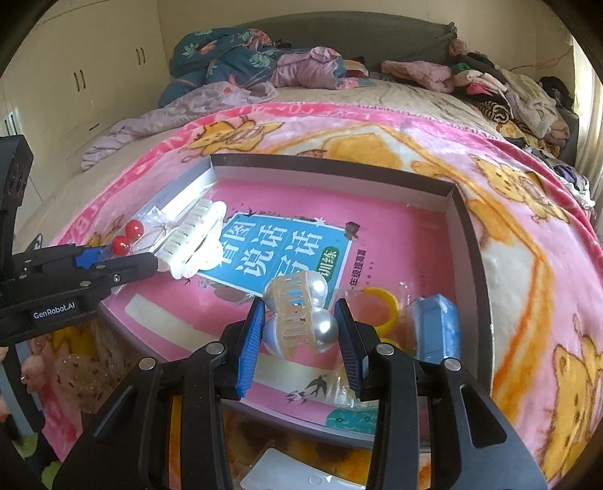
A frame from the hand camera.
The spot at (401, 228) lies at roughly 20.3 centimeters from the camera.
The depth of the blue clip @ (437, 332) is 9.9 centimeters.
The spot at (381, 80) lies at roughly 115.8 centimeters from the camera.
